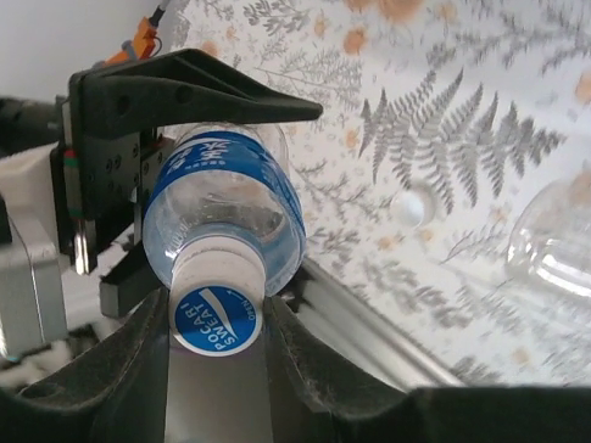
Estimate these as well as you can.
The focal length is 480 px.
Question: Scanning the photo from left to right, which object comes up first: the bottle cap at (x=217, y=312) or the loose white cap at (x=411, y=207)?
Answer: the bottle cap

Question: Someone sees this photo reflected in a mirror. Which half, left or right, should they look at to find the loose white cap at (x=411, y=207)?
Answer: left

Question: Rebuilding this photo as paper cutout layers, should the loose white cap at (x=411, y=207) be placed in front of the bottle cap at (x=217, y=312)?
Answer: no

